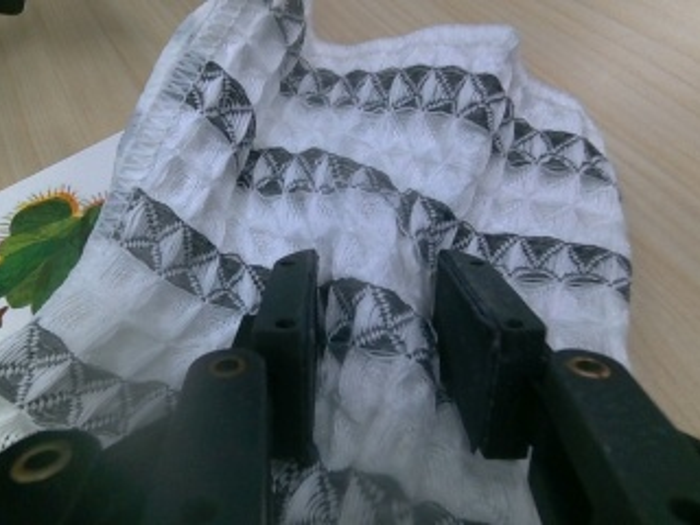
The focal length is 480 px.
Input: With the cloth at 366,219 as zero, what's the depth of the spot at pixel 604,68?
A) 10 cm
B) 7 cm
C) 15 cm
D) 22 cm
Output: B
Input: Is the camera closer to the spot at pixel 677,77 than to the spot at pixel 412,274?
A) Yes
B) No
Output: B
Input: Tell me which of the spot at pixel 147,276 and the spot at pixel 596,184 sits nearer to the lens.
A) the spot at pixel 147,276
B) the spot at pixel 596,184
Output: A
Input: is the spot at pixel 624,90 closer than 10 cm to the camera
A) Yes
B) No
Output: B
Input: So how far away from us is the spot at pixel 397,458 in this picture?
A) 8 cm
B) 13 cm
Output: A
